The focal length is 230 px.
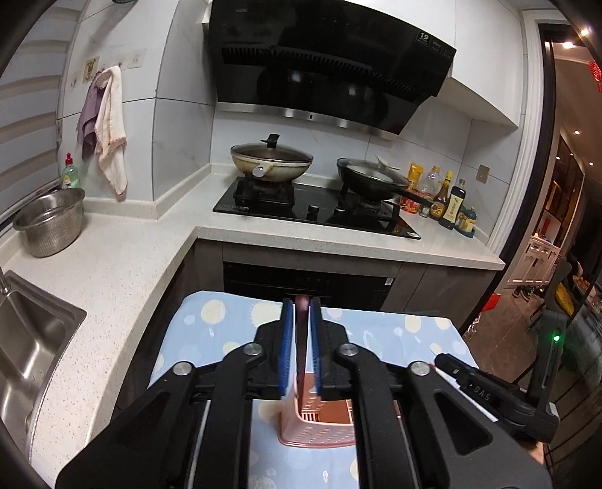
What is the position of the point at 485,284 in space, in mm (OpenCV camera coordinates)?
(910, 199, 868)

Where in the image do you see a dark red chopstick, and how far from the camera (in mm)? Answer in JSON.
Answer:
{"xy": [301, 338], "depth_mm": 116}

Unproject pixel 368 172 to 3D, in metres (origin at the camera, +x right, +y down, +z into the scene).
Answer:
(0.257, -0.276, 0.838)

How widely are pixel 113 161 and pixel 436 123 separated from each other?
149.7 centimetres

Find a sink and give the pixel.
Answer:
(29, 338)

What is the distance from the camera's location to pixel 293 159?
79.5 cm

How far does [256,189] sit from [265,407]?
2.450ft

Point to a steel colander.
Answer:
(49, 222)

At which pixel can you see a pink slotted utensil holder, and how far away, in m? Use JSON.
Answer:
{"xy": [320, 425], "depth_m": 0.172}

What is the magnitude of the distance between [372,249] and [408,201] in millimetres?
552

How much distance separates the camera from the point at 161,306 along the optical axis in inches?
15.84

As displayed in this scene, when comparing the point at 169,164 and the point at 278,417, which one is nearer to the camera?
the point at 278,417

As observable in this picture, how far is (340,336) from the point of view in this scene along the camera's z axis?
8.8cm

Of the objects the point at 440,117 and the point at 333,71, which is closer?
the point at 333,71

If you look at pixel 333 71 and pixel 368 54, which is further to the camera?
pixel 333 71

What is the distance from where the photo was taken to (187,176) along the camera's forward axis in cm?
81.3

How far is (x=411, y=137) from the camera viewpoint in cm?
107.1

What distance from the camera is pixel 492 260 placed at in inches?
31.58

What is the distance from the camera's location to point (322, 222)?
0.77 metres

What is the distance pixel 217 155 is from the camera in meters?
1.07

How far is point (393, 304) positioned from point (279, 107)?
3.215 ft
